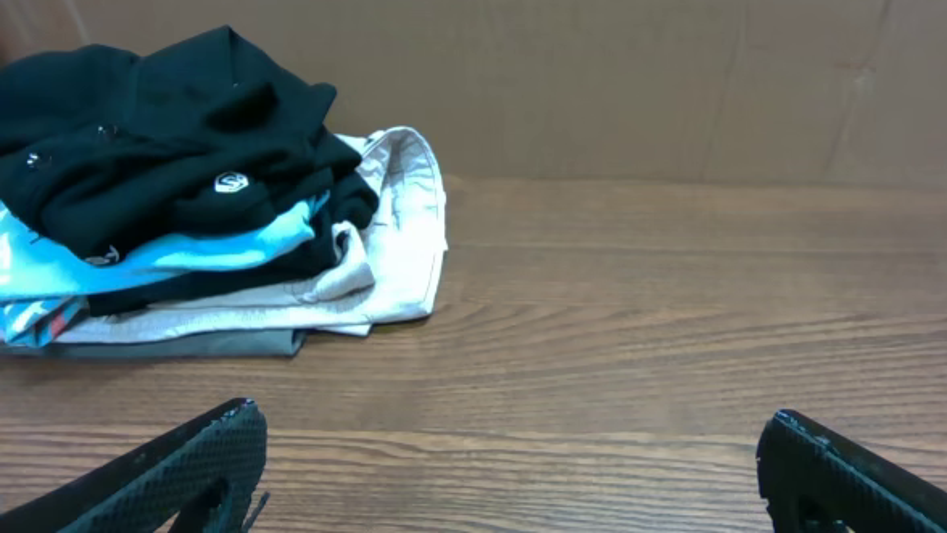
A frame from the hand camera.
Please report the distance between the fingertips and the dark fabric seen at x=313, y=258. Answer in cm.
27.4
side-to-side offset of the black fabric seen at x=126, y=128 from fingertips
Answer in cm.
left 22.3
How far would my fingertips travel in a straight line to get to the white logo seen at x=231, y=181? Answer in cm.
27.5
Is the black fabric seen at x=126, y=128 beyond where the jaws end up after a 10 centimetres advance along their pointing direction? Write 1 for yes and 0 for no.
1
